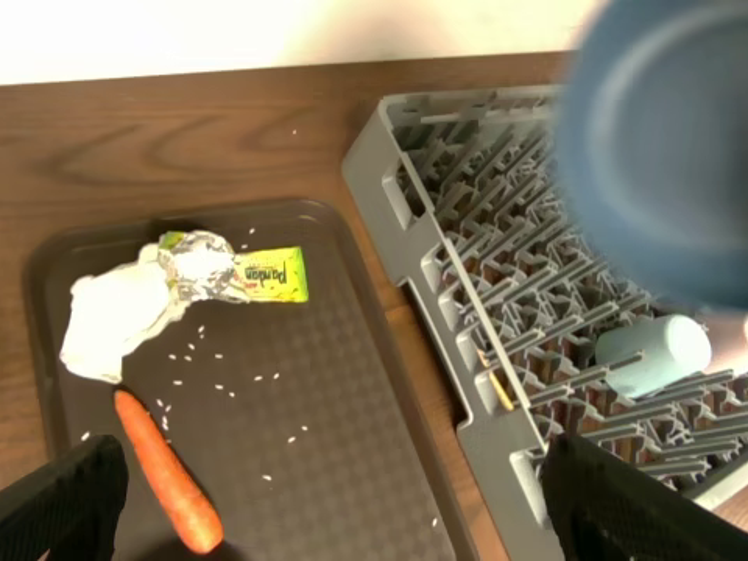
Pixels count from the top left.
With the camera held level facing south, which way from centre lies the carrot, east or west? east
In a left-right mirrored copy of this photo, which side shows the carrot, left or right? right
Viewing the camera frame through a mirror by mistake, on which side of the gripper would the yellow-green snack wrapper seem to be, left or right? right
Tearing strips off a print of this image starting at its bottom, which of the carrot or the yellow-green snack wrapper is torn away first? the carrot
